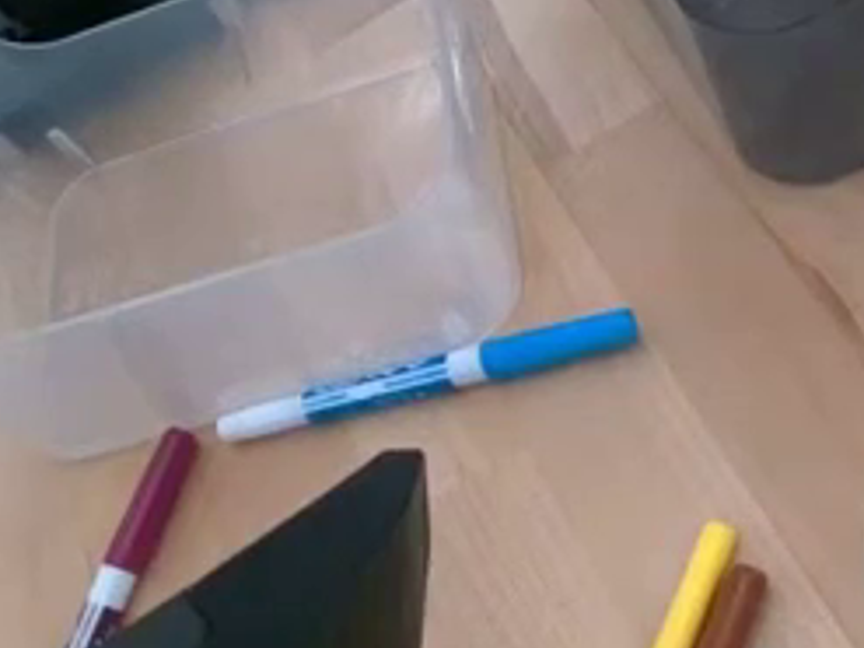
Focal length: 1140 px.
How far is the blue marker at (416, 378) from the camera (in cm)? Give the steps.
True size ~ 13.7 cm
Edges: (217, 426), (635, 326)
Size in pixels = sqrt((635 - 217)**2 + (426 - 326)**2) = 430 px
Distance from the camera = focal length * true size / size in pixels = 1140 * 13.7 / 430 = 36.3 cm
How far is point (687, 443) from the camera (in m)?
0.32
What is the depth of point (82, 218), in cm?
41.9
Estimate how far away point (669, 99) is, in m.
0.38
